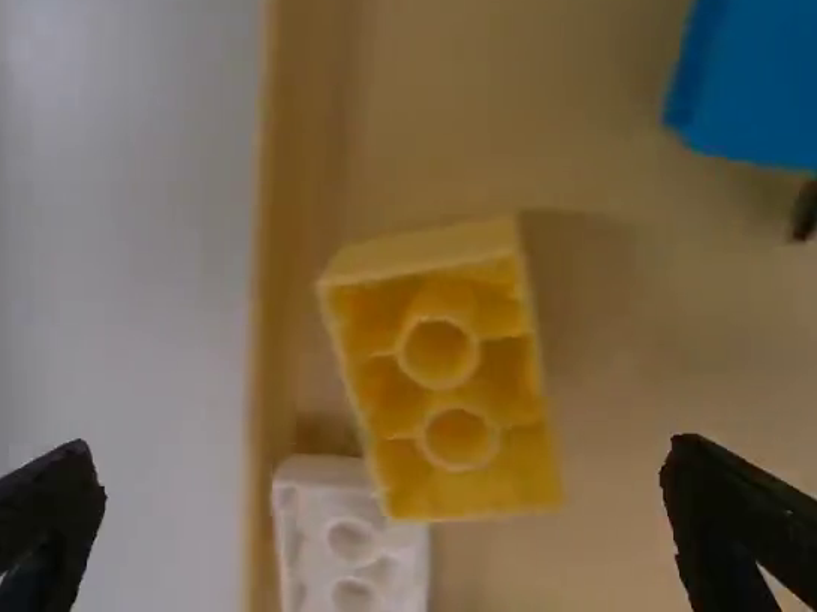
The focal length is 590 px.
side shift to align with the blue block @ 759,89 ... Right: 4 cm.
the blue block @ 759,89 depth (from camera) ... 7 cm.
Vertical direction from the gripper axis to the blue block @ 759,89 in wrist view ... Up.
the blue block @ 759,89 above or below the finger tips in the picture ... Above.
